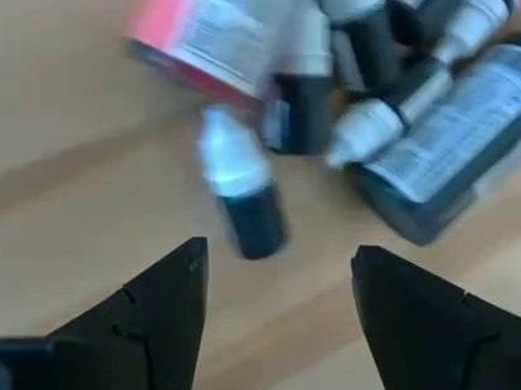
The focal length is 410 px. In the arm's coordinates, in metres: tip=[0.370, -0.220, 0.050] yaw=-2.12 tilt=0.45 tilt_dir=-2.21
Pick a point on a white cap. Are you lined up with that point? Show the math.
White cap: at (235, 162)
Spot straight below the gripper: (260, 235)
Offset right in the image ≈ -0.006 m
Offset up in the image ≈ 0.022 m
Image right, in the arm's axes = (cos(yaw), sin(yaw)) = (cos(-2.12), sin(-2.12)) = (-0.522, -0.853)
Image up, in the arm's axes = (-sin(yaw), cos(yaw)) = (0.853, -0.522)
Move = offset right × image right + offset up × image up = -0.006 × (-0.522, -0.853) + 0.022 × (0.853, -0.522) = (0.022, -0.006) m
Target = tip + move = (0.370, -0.220) + (0.022, -0.006) = (0.392, -0.226) m
Length of the move = √(0.022² + (-0.006)²) = 0.023 m
Lined up (within 0.02 m)? 0.023 ≥ 0.02, so no
